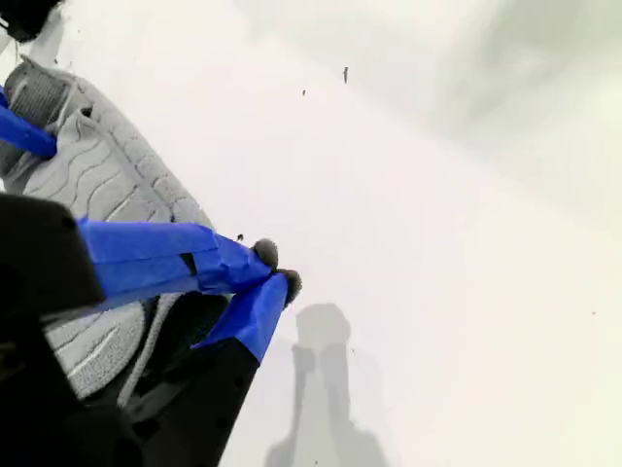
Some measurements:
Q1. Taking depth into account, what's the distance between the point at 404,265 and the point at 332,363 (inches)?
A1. 1.6 inches

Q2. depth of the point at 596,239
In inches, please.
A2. 4.8 inches

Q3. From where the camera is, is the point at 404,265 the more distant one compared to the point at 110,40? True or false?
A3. False

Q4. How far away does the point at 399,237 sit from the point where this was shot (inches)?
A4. 6.0 inches

